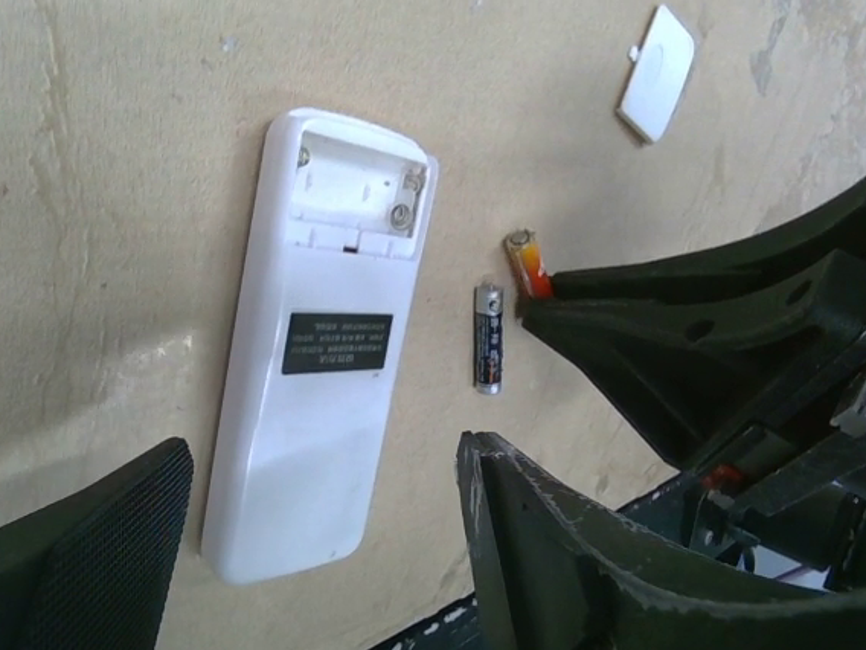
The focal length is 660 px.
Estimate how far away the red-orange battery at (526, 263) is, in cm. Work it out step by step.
Actual size ≈ 2.7 cm
Opposite edges: (516, 231), (538, 297)
Apparent size = √((538 - 516)² + (297 - 231)²) = 70 px
Depth = focal length × actual size / apparent size = 660 × 2.7 / 70 = 25.5 cm
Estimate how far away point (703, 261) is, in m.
0.209
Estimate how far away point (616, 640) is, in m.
0.066
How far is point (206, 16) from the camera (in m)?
0.154
